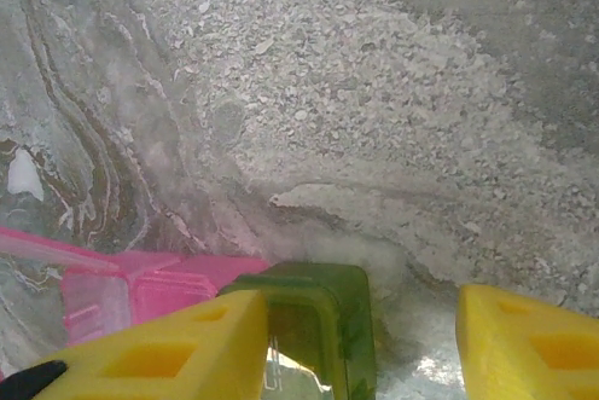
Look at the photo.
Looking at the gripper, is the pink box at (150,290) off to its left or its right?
left
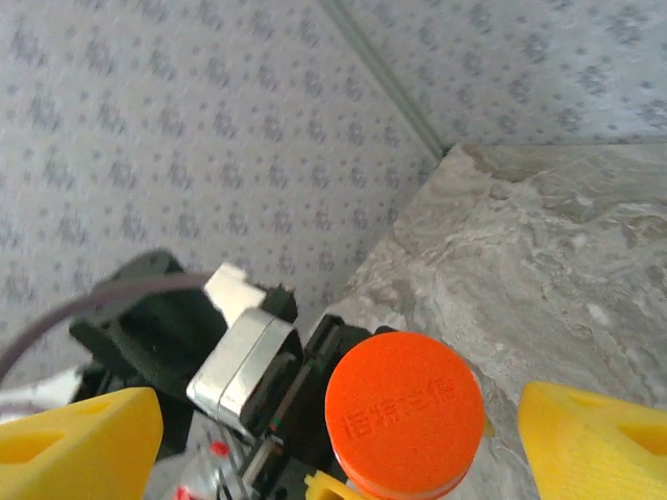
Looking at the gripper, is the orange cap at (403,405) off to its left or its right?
right
